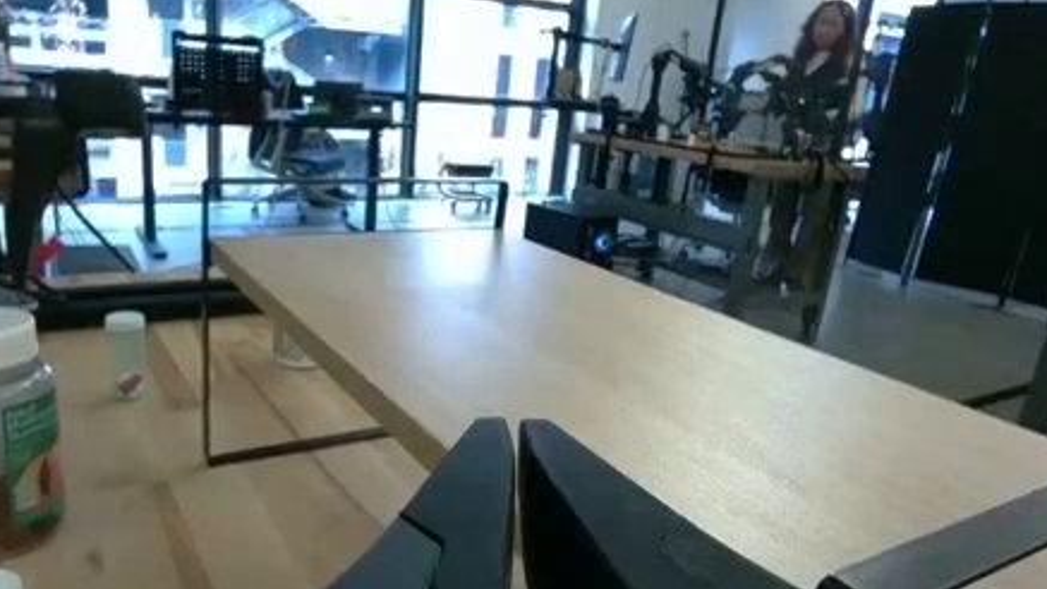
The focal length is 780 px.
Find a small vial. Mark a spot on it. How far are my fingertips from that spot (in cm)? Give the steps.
Where the fingertips would meet: at (530, 462), depth ≈ 10.9 cm
Small vial: at (120, 322), depth ≈ 54.7 cm
Forward = object depth − fingertip depth = 54.7 − 10.9 = 43.8 cm
Right of the fingertips ≈ -24.6 cm
Down from the fingertips ≈ -2.4 cm
Distance = √(forward² + right² + down²) = √(43.8² + (-24.6)² + (-2.4)²) = 50.3 cm
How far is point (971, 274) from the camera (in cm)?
414.5
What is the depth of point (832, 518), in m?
0.196
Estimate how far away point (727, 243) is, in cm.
337.4
